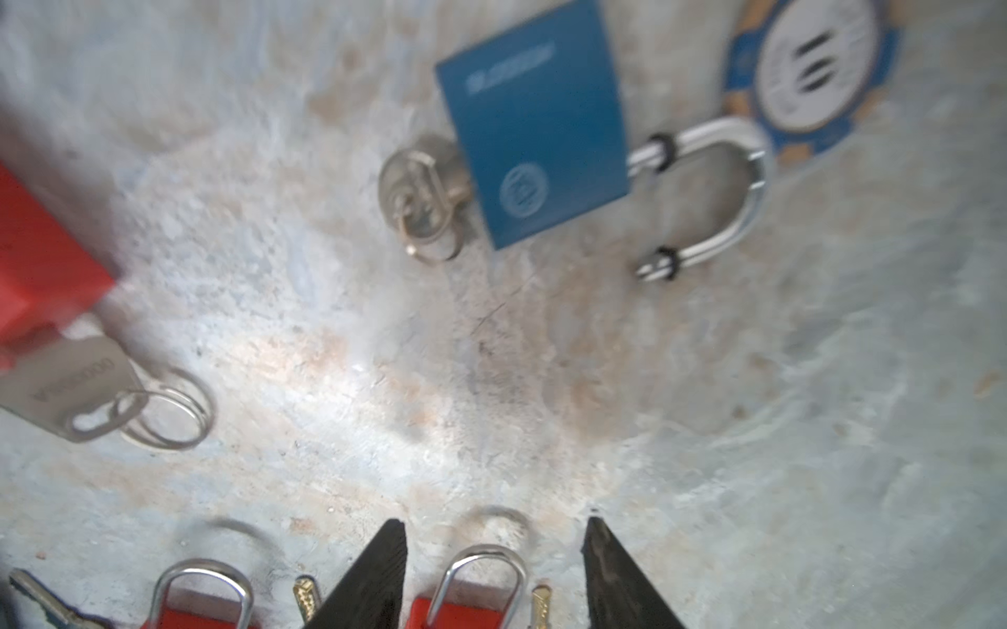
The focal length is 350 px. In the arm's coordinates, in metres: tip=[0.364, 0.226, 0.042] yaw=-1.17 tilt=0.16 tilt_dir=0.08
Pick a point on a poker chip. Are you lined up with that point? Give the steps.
Poker chip: at (813, 51)
Spot straight below the gripper: (477, 471)
Error right in the image ≈ 0.079 m
Error up in the image ≈ 0.112 m
Image right, in the arm's axes = (cos(yaw), sin(yaw)) = (cos(-1.17), sin(-1.17)) = (0.390, -0.921)
Image up, in the arm's axes = (-sin(yaw), cos(yaw)) = (0.921, 0.390)
Move = error right * image right + error up * image up = 0.079 * (0.390, -0.921) + 0.112 * (0.921, 0.390) = (0.134, -0.029) m
Goal = tip + move = (0.364, 0.226) + (0.134, -0.029) = (0.498, 0.197) m
Distance to move = sqrt(0.134^2 + (-0.029)^2) = 0.137 m
Lined up (within 0.02 m)? 0.137 >= 0.02, so no
